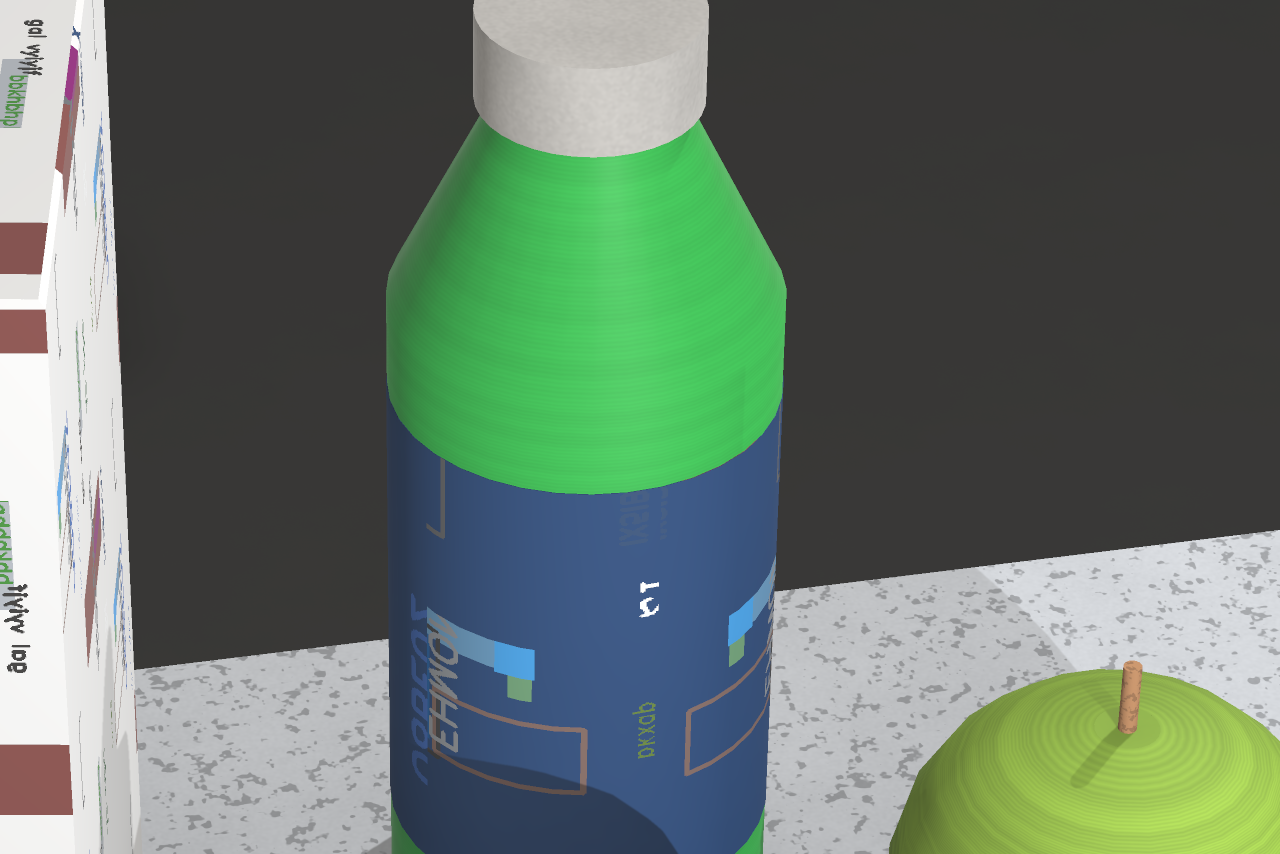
**Depth to the surface at (x=125, y=129), please. (in centimetres)**
251.2

**What's the depth to the surface at (x=114, y=738)? (in centimetres)**
67.7

**Say the depth of the bottle @ (x=583, y=457). (in centimetres)**
67.8

